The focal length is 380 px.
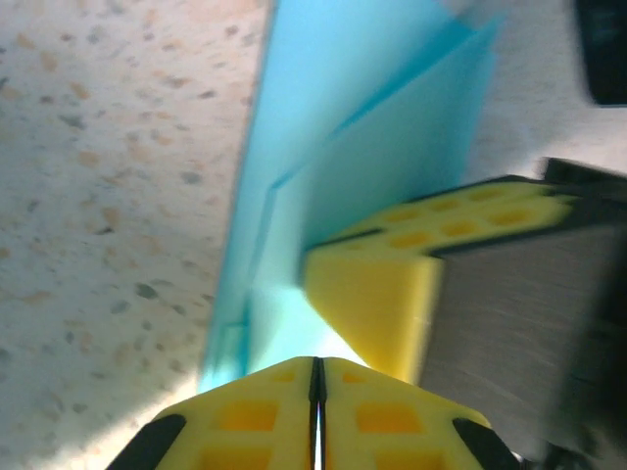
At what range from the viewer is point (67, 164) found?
67 millimetres

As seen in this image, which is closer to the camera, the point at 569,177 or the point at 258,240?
the point at 258,240

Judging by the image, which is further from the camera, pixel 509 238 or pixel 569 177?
pixel 569 177

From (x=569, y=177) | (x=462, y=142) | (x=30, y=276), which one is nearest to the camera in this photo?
(x=30, y=276)

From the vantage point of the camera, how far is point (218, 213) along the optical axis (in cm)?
8.8

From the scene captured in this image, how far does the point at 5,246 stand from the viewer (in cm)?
6.5

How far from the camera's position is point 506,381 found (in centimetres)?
8.3

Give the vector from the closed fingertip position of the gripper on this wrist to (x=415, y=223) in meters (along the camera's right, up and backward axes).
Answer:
(0.026, 0.037, -0.007)

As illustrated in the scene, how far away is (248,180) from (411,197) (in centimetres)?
6.5

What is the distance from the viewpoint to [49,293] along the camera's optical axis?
7.1cm

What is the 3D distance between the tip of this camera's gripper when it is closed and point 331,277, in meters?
0.02

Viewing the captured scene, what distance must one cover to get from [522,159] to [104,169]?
17.4cm

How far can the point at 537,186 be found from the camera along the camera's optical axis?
10.0 cm

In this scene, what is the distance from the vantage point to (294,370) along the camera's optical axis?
0.08 metres

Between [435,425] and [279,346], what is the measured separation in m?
0.06

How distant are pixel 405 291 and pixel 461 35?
95 mm

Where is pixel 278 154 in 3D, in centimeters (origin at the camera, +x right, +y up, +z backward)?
(-0.9, 2.0, -9.4)

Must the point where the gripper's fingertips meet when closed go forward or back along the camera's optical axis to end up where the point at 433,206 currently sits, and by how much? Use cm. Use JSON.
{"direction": "forward", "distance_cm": 1.8}

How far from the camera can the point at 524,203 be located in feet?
0.30

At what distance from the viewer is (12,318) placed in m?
0.07

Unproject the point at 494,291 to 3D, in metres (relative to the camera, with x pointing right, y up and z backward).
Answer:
(0.037, -0.011, -0.077)

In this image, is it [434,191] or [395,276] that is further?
[434,191]

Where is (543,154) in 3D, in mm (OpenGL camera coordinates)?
(115, 40, -190)

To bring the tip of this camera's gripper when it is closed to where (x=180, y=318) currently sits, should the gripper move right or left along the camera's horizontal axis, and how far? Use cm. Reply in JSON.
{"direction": "left", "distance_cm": 3.2}

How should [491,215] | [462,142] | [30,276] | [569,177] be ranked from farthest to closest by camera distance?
[462,142] → [569,177] → [491,215] → [30,276]
